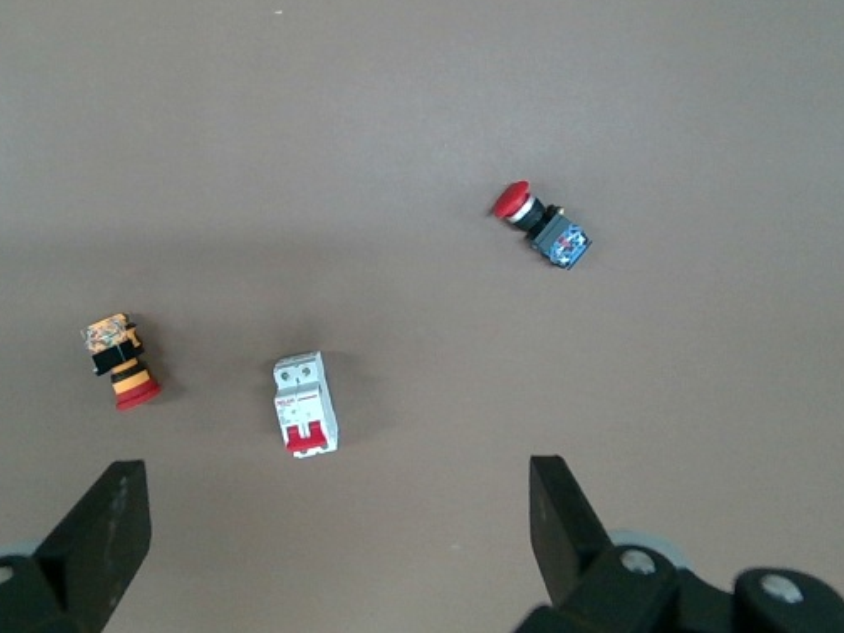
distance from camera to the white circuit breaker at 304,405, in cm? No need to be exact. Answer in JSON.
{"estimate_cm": 51}
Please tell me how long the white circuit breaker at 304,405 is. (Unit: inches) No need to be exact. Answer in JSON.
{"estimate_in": 3}
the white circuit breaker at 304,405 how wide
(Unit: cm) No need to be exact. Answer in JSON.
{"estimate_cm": 4}
